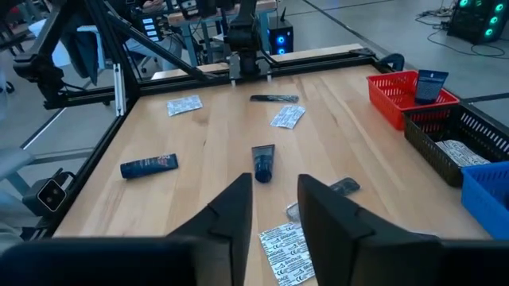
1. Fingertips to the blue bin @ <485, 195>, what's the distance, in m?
0.342 metres
